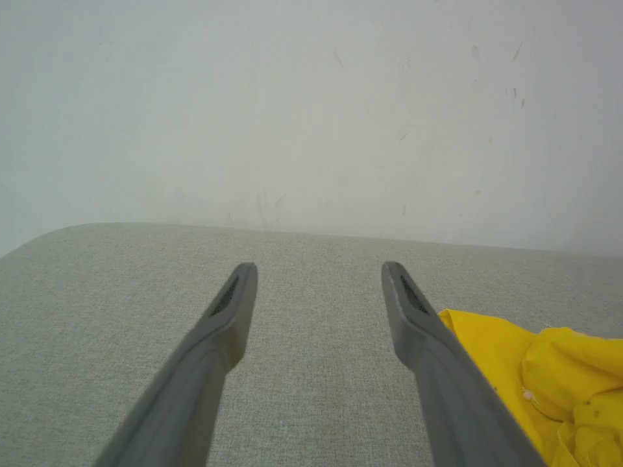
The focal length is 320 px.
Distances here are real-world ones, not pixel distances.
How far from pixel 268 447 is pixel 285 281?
0.552 ft

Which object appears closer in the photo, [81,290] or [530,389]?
[530,389]

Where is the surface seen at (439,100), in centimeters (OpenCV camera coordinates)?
(20.3, -21.3, 49.8)

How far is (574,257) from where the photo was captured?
0.43 meters

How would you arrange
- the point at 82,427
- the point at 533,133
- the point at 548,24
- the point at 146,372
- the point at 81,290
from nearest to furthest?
the point at 82,427, the point at 146,372, the point at 81,290, the point at 548,24, the point at 533,133

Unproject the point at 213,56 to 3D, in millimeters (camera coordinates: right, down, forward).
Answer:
(-148, -268, 494)

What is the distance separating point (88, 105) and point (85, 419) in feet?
1.71

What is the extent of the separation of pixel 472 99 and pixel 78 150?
67.1 cm

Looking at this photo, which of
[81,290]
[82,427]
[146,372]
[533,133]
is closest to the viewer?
[82,427]

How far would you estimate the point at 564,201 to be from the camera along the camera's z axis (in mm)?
553

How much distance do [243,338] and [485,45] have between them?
562mm

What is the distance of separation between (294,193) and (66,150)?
1.328ft

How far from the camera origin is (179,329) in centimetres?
26.2

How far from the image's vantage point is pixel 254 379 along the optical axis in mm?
221

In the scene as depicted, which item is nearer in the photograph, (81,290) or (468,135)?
(81,290)

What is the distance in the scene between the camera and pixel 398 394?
0.697ft

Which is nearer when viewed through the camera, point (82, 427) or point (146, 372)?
point (82, 427)

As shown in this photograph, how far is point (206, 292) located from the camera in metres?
0.31

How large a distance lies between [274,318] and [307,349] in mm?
46

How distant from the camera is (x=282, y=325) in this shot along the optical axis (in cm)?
26.9

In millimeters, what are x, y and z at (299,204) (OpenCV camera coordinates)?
(-22, -53, 593)

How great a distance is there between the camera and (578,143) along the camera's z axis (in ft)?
1.67

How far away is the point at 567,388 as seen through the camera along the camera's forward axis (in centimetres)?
18.6
